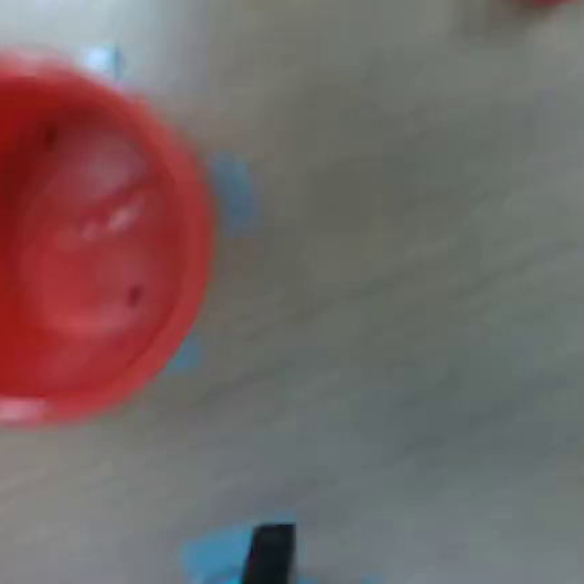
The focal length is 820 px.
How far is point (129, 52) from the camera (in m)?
0.28
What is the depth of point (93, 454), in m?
0.31
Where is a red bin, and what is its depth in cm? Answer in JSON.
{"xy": [57, 273], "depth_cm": 29.1}
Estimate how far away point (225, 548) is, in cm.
31.8
